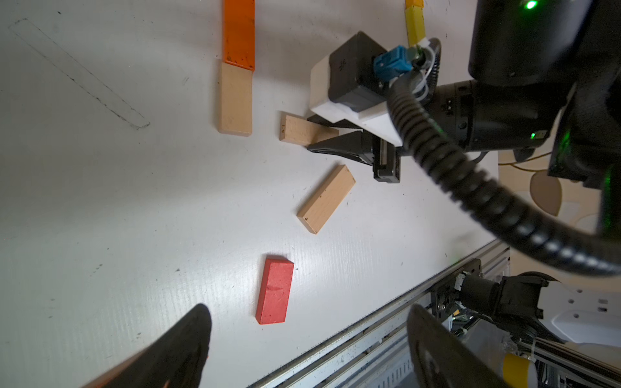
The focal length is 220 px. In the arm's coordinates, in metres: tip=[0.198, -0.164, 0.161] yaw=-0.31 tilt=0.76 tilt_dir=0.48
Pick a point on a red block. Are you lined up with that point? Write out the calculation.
Red block: pixel (272, 303)
Spot straight below the gripper: (227, 252)
Error right in the image ≈ 0.042 m
Error up in the image ≈ -0.054 m
Image right, in the arm's axes = (cos(yaw), sin(yaw)) = (cos(-0.31), sin(-0.31)) = (0.952, -0.305)
Image up, in the arm's axes = (-sin(yaw), cos(yaw)) = (0.305, 0.952)
Move = error right × image right + error up × image up = 0.042 × (0.952, -0.305) + (-0.054) × (0.305, 0.952) = (0.024, -0.064) m
Target = tip + move = (0.198, -0.164) + (0.024, -0.064) = (0.222, -0.228) m
Length of the move = √(0.024² + (-0.064)²) = 0.068 m
Lined up (within 0.02 m)? 0.068 ≥ 0.02, so no
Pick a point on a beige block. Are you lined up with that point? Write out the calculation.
Beige block: pixel (236, 77)
Spot straight below the gripper: (227, 252)
Error right in the image ≈ 0.000 m
Error up in the image ≈ 0.157 m
Image right, in the arm's axes = (cos(yaw), sin(yaw)) = (cos(-0.31), sin(-0.31)) = (0.952, -0.305)
Image up, in the arm's axes = (-sin(yaw), cos(yaw)) = (0.305, 0.952)
Move = error right × image right + error up × image up = 0.000 × (0.952, -0.305) + 0.157 × (0.305, 0.952) = (0.048, 0.149) m
Target = tip + move = (0.198, -0.164) + (0.048, 0.149) = (0.246, -0.015) m
Length of the move = √(0.048² + 0.149²) = 0.157 m
Lined up (within 0.02 m)? 0.157 ≥ 0.02, so no
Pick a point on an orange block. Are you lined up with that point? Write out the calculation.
Orange block: pixel (238, 23)
Spot straight below the gripper: (227, 252)
Error right in the image ≈ 0.001 m
Error up in the image ≈ 0.206 m
Image right, in the arm's axes = (cos(yaw), sin(yaw)) = (cos(-0.31), sin(-0.31)) = (0.952, -0.305)
Image up, in the arm's axes = (-sin(yaw), cos(yaw)) = (0.305, 0.952)
Move = error right × image right + error up × image up = 0.001 × (0.952, -0.305) + 0.206 × (0.305, 0.952) = (0.064, 0.196) m
Target = tip + move = (0.198, -0.164) + (0.064, 0.196) = (0.262, 0.032) m
Length of the move = √(0.064² + 0.196²) = 0.206 m
Lined up (within 0.02 m)? 0.206 ≥ 0.02, so no
